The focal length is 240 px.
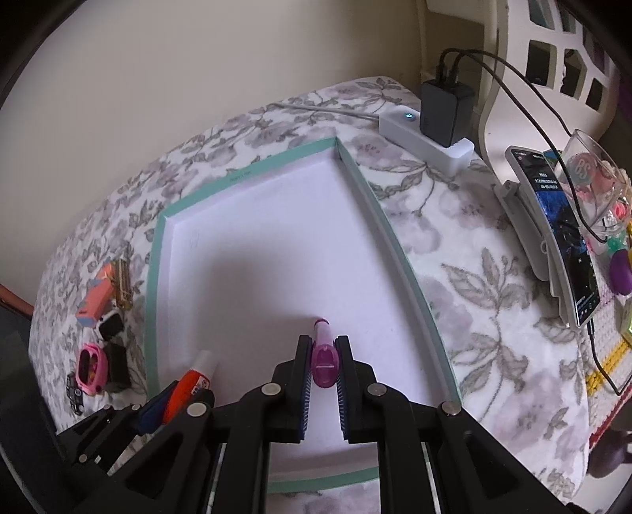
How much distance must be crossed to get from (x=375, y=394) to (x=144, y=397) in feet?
0.820

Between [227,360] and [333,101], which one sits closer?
[227,360]

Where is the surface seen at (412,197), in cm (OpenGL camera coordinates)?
(8.9, 7.8, -21.3)

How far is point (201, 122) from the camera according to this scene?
36.8 centimetres

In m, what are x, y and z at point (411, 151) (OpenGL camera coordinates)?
(0.104, 0.145, -0.236)

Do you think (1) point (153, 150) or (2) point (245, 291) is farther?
(1) point (153, 150)

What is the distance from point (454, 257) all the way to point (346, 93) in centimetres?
34.2

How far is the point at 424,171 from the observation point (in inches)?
8.79

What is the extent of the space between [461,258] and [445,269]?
0.062ft

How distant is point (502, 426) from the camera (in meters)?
0.118

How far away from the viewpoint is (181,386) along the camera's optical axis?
151 mm

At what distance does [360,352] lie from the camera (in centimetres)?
16.6

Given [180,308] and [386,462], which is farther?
[180,308]

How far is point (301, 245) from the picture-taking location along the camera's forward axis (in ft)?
0.697

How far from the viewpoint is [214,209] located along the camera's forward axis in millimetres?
260

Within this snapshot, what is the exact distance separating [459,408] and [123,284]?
0.350 meters

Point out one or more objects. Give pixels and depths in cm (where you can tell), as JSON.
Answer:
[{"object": "small purple tube", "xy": [324, 360], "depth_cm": 10.5}, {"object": "glass", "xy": [593, 178]}, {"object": "phone", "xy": [561, 237]}, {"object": "glue stick", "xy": [194, 382], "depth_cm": 15.7}]

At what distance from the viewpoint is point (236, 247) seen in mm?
228
